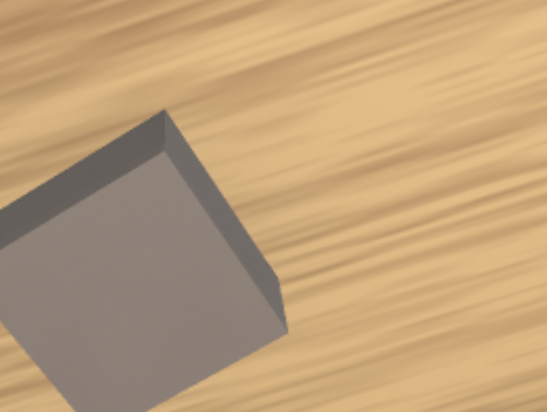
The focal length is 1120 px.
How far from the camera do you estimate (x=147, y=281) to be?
192 mm

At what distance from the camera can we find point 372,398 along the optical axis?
0.757 ft

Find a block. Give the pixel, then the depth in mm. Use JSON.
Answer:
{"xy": [128, 277], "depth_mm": 191}

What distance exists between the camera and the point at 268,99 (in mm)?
204

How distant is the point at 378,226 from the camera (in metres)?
0.215

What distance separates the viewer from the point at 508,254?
0.220 m
